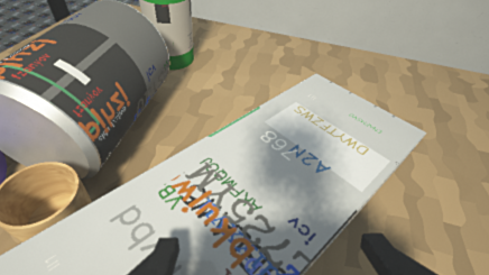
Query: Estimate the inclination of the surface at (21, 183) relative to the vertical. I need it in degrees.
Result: 1
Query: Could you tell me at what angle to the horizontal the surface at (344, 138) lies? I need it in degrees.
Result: 0
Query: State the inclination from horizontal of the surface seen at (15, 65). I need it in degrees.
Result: 2
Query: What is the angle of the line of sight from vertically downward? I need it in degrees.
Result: 45
